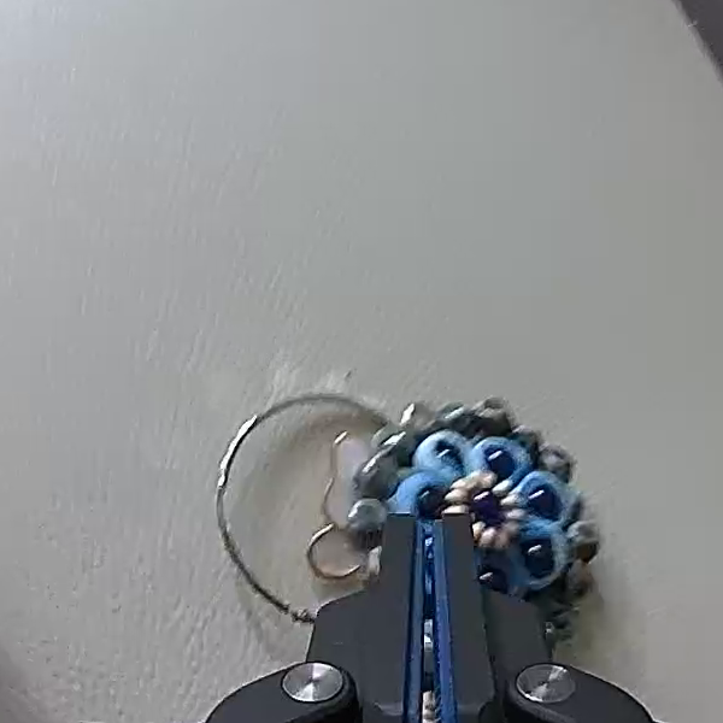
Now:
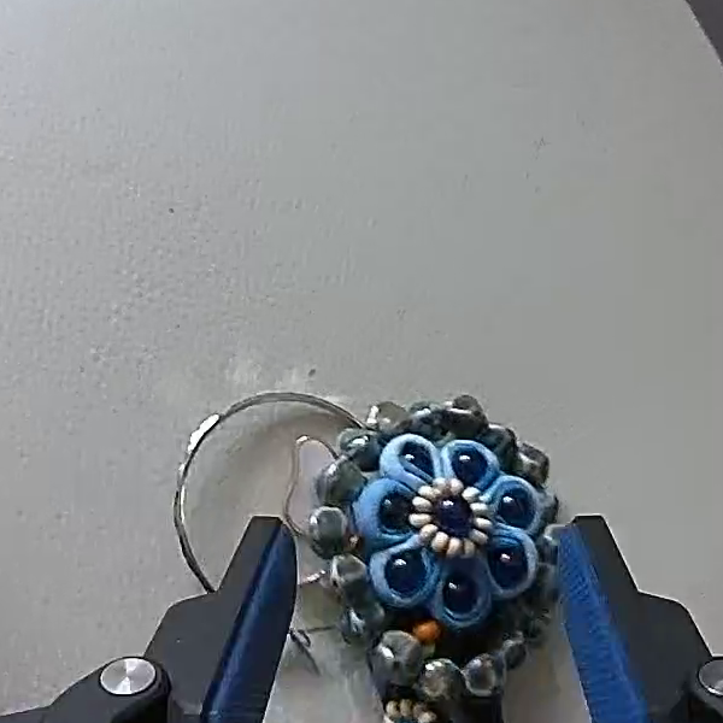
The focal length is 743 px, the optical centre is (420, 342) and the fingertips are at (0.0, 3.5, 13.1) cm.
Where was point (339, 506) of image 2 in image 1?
[377, 500]
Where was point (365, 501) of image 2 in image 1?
[402, 495]
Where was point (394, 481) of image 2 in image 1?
[429, 476]
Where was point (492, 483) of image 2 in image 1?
[522, 479]
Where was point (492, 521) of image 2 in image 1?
[522, 513]
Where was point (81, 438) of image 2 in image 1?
[124, 435]
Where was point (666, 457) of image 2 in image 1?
[684, 458]
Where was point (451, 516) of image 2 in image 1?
[484, 508]
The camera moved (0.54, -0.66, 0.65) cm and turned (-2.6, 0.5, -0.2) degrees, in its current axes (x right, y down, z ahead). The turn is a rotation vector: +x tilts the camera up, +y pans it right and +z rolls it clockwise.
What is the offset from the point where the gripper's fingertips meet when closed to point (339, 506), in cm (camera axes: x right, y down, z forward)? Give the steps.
Match in image 1: (377, 500)
Lens distortion: small
Corrected for the turn = (377, 500) rotated by (2.6, -0.5, 0.2) degrees = (370, 465)
Shift in y = 465 - 506 = -41 px
Pixels from centre = 465 - 342 = 123 px
Depth = (focal length × move down - pixels from centre × move ahead) / shift = (743 × (-0.66) - 123 × 0.65) / (-41) = (-490.38 - 79.95) / (-41) = -570.33 / (-41) = 13.9 cm
Right of the camera = (x - centre x) × depth / focal length = (339 - 420) × 13.9 / 743 = -1.5 cm
Down from the camera = (y - centre y) × depth / focal length = (506 - 342) × 13.9 / 743 = 3.1 cm
From the fingertips = (right, down, depth) - fingertips = (-1.5, 3.1, 13.9) - (0.0, 3.5, 13.1) = (-1.5, -0.4, 0.8) cm
Between the fingers? maybe
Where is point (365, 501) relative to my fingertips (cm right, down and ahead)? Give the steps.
Match in image 1: (402, 495)
Lens distortion: small
Corrected for the turn = (402, 495) rotated by (2.6, -0.5, 0.2) degrees = (395, 460)
Shift in y = 460 - 501 = -41 px
Pixels from centre = 460 - 342 = 118 px
Depth = (focal length × move down - pixels from centre × move ahead) / shift = (743 × (-0.66) - 118 × 0.65) / (-41) = (-490.38 - 76.7) / (-41) = -567.08 / (-41) = 13.8 cm
Right of the camera = (x - centre x) × depth / focal length = (365 - 420) × 13.8 / 743 = -1.0 cm
Down from the camera = (y - centre y) × depth / focal length = (501 - 342) × 13.8 / 743 = 3.0 cm
From the fingertips = (right, down, depth) - fingertips = (-1.0, 3.0, 13.8) - (0.0, 3.5, 13.1) = (-1.0, -0.5, 0.7) cm
Between the fingers? maybe
